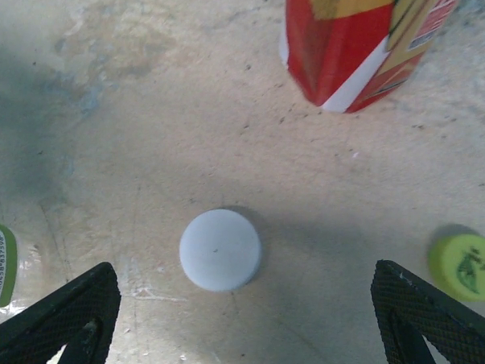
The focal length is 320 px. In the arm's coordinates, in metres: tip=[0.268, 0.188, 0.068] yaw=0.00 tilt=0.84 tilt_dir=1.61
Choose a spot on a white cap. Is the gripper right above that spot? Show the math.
White cap: at (220, 249)
Going straight down, the gripper lands at: (250, 282)
Offset right in the image ≈ -0.014 m
Offset up in the image ≈ 0.015 m
Image right, in the arm's axes = (cos(yaw), sin(yaw)) = (cos(0.00), sin(0.00)) = (1.000, 0.000)
Image up, in the arm's axes = (-sin(yaw), cos(yaw)) = (0.000, 1.000)
Move = offset right × image right + offset up × image up = -0.014 × (1.000, 0.000) + 0.015 × (0.000, 1.000) = (-0.014, 0.015) m
Target = tip + move = (0.268, 0.188) + (-0.014, 0.015) = (0.254, 0.203) m
Length of the move = √((-0.014)² + 0.015²) = 0.021 m
Lined up (within 0.02 m)? 0.021 ≥ 0.02, so no
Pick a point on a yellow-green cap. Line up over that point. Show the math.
Yellow-green cap: at (463, 267)
Going straight down, the gripper lands at: (250, 282)
Offset right in the image ≈ 0.098 m
Offset up in the image ≈ 0.005 m
Image right, in the arm's axes = (cos(yaw), sin(yaw)) = (cos(0.00), sin(0.00)) = (1.000, 0.000)
Image up, in the arm's axes = (-sin(yaw), cos(yaw)) = (0.000, 1.000)
Move = offset right × image right + offset up × image up = 0.098 × (1.000, 0.000) + 0.005 × (0.000, 1.000) = (0.098, 0.005) m
Target = tip + move = (0.268, 0.188) + (0.098, 0.005) = (0.366, 0.193) m
Length of the move = √(0.098² + 0.005²) = 0.098 m
Already lined up (within 0.02 m)? 0.098 ≥ 0.02, so no
